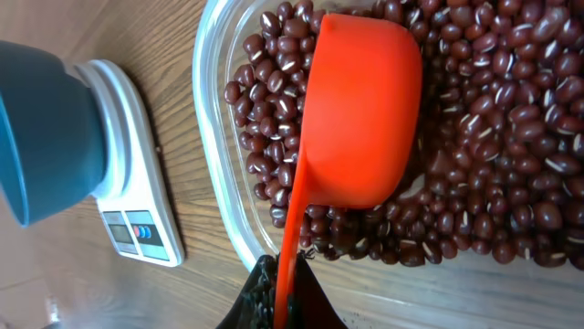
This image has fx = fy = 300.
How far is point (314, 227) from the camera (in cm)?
10.7
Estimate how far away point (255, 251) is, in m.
0.110
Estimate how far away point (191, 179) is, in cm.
26.3
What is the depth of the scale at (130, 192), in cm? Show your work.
True size ≈ 21.2 cm
Edges: (94, 61), (148, 262)
Size in pixels = √((148 − 94)² + (262 − 61)²) = 208 px
Distance from the camera = focal length × true size / size in pixels = 300 × 21.2 / 208 = 30.6 cm
